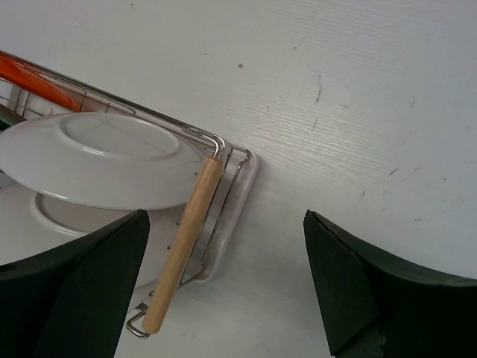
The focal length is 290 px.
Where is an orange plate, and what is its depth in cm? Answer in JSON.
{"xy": [13, 71], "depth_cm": 31.3}
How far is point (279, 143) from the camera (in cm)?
37.5
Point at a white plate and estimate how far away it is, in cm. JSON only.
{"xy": [106, 160], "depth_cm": 23.4}
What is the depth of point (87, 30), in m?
0.467
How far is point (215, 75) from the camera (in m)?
0.401
